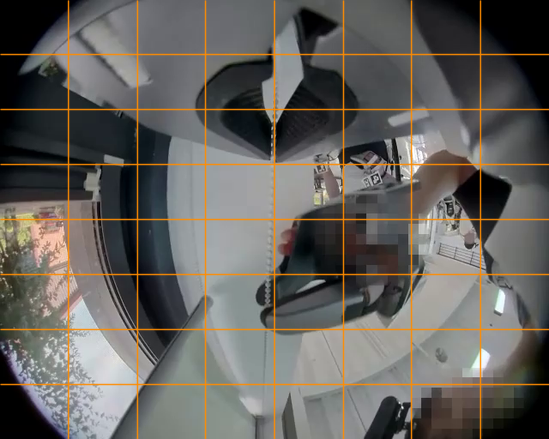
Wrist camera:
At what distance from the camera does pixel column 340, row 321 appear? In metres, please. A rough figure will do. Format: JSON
{"result_m": 0.10}
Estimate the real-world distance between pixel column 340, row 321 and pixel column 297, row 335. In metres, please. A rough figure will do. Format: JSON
{"result_m": 0.16}
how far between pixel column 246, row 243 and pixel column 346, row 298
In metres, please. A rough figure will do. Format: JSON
{"result_m": 0.14}
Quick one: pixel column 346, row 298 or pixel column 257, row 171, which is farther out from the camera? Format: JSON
{"result": "pixel column 257, row 171"}
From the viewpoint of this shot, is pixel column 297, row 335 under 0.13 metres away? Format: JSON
{"result": false}
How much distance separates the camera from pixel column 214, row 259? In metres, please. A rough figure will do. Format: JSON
{"result_m": 0.18}
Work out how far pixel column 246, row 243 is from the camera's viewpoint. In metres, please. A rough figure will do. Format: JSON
{"result_m": 0.18}
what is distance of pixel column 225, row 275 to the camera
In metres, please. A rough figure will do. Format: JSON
{"result_m": 0.19}
